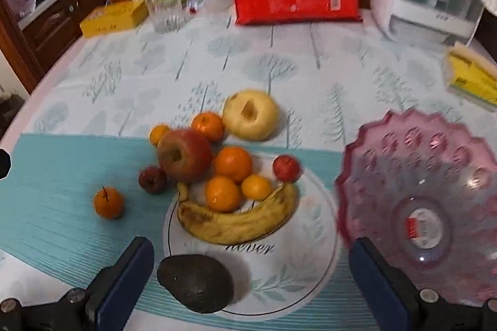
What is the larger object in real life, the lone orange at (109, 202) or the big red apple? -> big red apple
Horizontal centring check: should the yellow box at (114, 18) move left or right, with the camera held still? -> right
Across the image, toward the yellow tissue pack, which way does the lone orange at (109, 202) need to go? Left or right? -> right
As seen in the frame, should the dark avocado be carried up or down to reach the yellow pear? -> up
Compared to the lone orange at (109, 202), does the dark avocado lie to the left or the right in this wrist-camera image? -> right
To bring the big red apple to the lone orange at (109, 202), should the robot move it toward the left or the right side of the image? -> left
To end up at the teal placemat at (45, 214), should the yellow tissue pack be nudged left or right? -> left
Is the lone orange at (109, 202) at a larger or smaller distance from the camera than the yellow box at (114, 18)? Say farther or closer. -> closer
